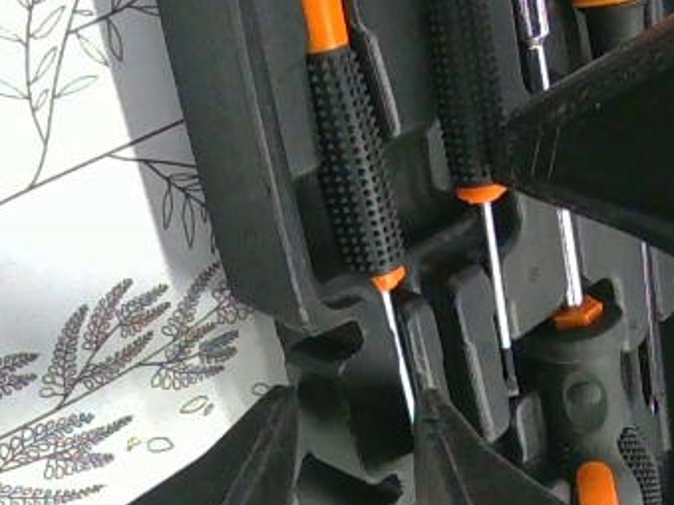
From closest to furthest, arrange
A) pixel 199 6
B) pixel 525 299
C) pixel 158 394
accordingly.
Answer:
pixel 199 6, pixel 158 394, pixel 525 299

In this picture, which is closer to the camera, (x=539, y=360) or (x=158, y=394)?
(x=158, y=394)

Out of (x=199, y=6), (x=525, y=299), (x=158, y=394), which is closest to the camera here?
(x=199, y=6)

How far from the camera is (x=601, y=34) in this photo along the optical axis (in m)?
0.189

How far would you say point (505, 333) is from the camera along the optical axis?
172 mm

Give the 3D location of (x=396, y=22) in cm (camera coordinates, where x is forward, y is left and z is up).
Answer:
(14.6, -1.1, 4.2)

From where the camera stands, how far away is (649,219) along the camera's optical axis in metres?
0.138

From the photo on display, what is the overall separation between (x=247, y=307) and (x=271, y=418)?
3.0 cm

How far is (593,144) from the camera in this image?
13.7 centimetres

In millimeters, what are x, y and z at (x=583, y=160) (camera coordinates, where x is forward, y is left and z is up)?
(139, -45, 17)

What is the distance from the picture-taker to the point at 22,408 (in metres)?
0.132

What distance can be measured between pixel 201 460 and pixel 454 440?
36mm

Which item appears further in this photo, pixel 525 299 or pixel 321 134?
pixel 525 299

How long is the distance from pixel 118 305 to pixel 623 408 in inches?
5.13

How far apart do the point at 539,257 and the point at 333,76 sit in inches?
2.79

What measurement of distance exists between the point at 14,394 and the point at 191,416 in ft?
0.115

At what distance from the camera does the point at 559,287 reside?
18.5 centimetres

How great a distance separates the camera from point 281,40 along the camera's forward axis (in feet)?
0.425

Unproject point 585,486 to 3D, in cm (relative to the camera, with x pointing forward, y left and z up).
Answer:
(19.2, -6.4, -6.0)

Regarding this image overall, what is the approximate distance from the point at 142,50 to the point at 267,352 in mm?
64

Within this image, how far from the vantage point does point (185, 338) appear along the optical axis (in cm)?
15.1

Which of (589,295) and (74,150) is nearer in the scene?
(74,150)

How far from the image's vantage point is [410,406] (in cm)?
15.3
